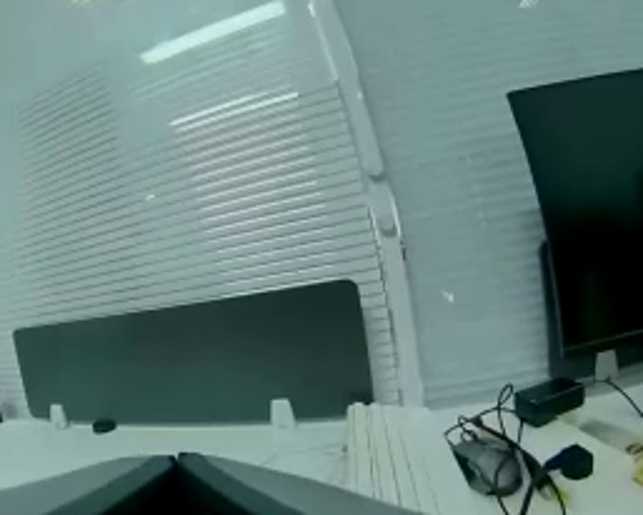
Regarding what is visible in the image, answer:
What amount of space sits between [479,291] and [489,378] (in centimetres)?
15.0

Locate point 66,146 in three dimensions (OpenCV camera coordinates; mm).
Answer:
(-550, -264, 691)

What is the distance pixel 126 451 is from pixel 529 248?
782 mm

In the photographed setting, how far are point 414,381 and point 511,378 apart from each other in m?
0.174

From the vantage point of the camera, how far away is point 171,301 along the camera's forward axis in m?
0.683

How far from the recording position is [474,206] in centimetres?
65.8

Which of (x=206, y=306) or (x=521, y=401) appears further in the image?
(x=206, y=306)

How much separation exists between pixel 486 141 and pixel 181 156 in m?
0.546

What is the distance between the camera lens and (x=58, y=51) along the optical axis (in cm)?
68.9

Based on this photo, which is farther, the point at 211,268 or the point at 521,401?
the point at 211,268

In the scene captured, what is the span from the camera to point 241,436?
61.8cm

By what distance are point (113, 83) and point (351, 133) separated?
0.509 meters

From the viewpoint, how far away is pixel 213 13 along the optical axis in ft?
2.204

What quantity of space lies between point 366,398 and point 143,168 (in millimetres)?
599

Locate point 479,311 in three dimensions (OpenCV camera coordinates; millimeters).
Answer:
(268, 87, 660)

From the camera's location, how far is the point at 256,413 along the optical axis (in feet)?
2.122

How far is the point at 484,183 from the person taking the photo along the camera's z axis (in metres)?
0.656

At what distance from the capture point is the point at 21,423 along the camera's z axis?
2.197 feet

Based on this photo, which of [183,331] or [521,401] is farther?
[183,331]

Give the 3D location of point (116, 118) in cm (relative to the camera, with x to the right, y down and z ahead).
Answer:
(-41.1, -30.4, 68.4)

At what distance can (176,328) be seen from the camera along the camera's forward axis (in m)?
0.649
